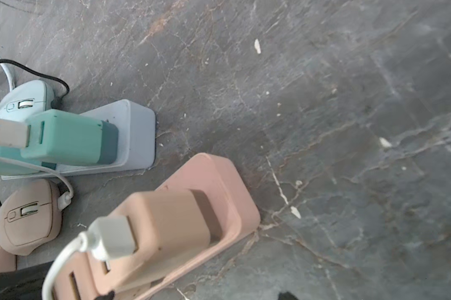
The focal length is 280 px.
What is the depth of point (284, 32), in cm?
15.6
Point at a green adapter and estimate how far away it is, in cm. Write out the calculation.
Position in the image: (70, 139)
Edges: (66, 164), (74, 114)
Apparent size = sqrt((74 - 66)^2 + (164 - 114)^2) = 51 px
Real size ≈ 2.8 cm
Depth = focal length * real size / apparent size = 280 * 2.8 / 51 = 15.4 cm
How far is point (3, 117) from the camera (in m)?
0.317
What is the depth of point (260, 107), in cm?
15.9
